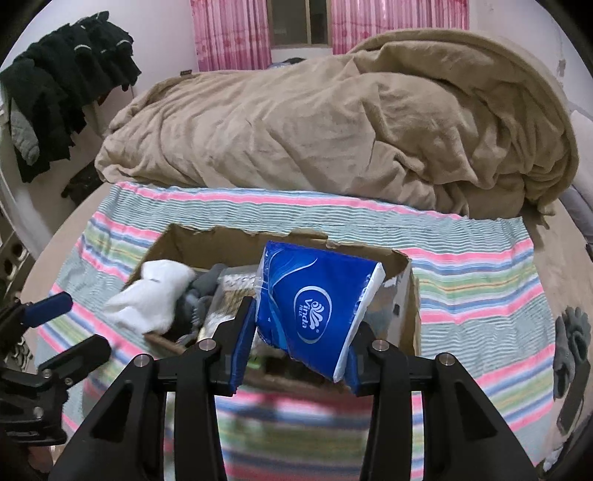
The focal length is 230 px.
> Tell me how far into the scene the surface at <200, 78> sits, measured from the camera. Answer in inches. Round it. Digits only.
23
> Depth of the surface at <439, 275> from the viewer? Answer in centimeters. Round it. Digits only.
25
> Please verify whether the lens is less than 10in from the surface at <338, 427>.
yes
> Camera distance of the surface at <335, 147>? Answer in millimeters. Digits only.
303
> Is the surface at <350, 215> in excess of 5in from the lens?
yes
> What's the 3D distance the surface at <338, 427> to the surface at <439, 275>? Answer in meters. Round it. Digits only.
0.21
